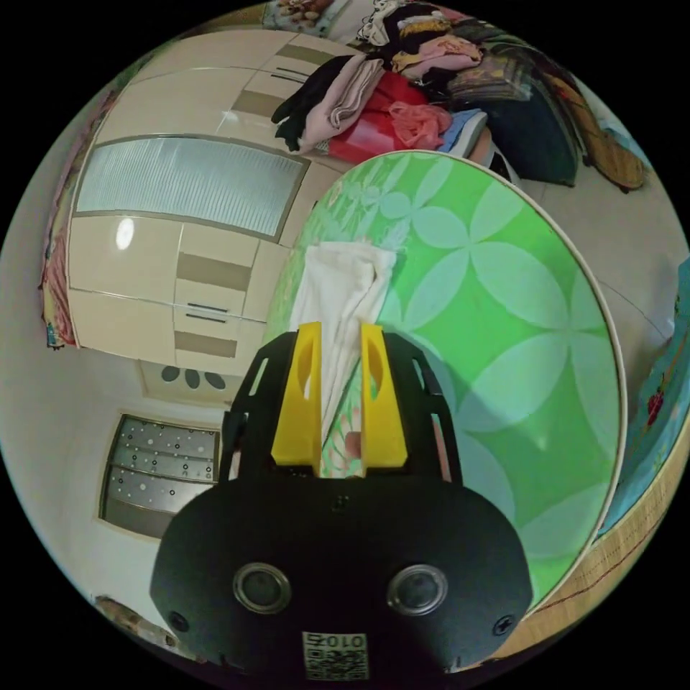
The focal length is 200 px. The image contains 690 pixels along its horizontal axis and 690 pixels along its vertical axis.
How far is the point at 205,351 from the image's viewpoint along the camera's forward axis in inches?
50.43

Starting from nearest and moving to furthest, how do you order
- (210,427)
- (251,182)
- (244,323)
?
1. (251,182)
2. (244,323)
3. (210,427)

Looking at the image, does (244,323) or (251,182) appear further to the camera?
(244,323)

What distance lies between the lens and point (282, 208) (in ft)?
3.056

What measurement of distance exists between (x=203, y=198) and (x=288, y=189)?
0.476 meters

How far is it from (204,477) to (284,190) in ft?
10.025

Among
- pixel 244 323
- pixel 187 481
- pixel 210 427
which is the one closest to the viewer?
pixel 244 323

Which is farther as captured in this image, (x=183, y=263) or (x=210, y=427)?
(x=210, y=427)

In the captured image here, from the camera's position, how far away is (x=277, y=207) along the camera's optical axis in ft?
3.004

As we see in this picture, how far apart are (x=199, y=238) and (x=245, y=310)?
54.0 cm

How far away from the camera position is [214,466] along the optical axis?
6.901 ft

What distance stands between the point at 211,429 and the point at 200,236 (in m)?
2.598

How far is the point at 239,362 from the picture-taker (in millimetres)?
1440

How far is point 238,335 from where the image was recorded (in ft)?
4.282

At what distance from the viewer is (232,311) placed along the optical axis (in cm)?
119.2

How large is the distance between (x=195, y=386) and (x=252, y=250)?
2.183m

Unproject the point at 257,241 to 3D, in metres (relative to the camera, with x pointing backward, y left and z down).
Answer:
(-0.996, 0.521, -0.639)

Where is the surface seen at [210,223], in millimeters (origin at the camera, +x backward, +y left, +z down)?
(-833, 758, -714)

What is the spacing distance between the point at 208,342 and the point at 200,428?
1935 millimetres

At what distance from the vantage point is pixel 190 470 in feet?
6.146

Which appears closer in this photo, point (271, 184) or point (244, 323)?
point (271, 184)

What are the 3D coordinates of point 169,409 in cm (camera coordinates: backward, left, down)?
(-216.8, 255.2, 78.5)

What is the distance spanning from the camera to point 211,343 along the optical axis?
1.262 m
